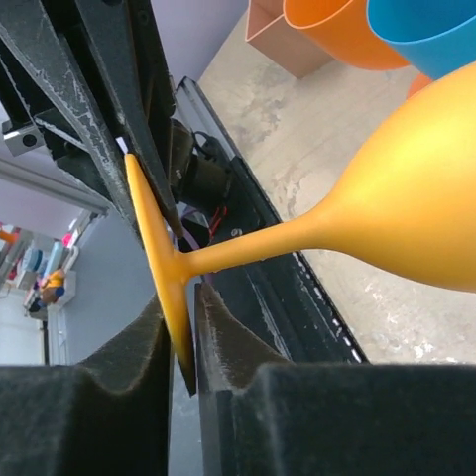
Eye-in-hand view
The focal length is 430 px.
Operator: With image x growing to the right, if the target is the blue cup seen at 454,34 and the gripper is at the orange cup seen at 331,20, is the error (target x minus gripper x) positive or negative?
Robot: positive
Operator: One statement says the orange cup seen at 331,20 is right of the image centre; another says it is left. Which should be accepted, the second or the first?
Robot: the first
